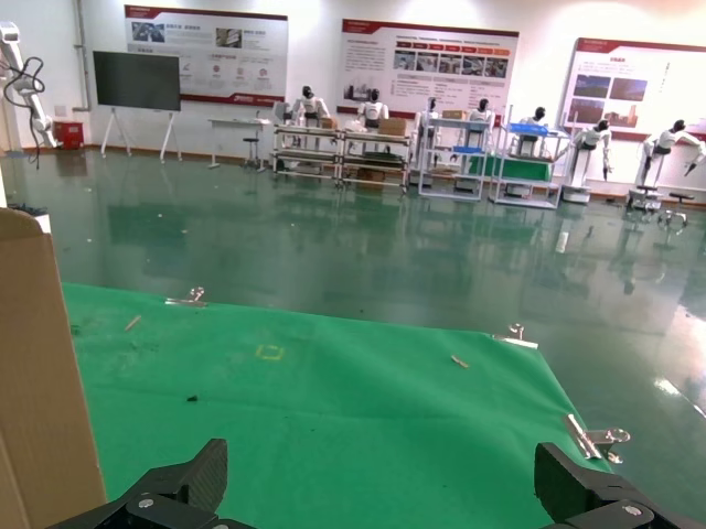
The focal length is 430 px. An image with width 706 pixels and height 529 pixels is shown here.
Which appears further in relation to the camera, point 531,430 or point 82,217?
point 82,217

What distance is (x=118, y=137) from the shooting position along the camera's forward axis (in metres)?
5.715

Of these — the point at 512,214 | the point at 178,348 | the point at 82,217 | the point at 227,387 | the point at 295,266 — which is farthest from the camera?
the point at 512,214

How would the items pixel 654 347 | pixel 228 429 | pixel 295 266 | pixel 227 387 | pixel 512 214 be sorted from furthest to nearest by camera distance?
pixel 512 214
pixel 295 266
pixel 654 347
pixel 227 387
pixel 228 429

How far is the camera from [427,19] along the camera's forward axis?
4.750m

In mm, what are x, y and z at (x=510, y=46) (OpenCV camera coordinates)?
(1700, -2423, 4704)

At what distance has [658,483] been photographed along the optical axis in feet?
4.155

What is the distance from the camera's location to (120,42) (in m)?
5.281

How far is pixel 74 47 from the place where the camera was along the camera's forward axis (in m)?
5.259

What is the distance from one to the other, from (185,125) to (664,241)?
5566 millimetres

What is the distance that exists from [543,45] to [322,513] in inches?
213.17

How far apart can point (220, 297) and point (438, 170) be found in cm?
320.2

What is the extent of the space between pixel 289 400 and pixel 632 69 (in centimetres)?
550.3

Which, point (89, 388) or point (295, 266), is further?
point (295, 266)

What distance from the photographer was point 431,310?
2.486m

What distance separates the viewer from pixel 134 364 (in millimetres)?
589

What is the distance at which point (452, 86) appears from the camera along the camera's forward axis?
4919 millimetres

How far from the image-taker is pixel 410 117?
509.5cm

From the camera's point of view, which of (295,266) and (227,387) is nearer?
(227,387)

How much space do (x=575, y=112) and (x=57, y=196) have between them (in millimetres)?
5284

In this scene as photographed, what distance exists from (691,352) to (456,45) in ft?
13.046

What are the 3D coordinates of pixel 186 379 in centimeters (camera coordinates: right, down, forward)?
(-22.2, 14.8, 56.7)

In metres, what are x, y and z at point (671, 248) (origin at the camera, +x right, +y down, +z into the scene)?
(2.799, -0.166, 3.787)
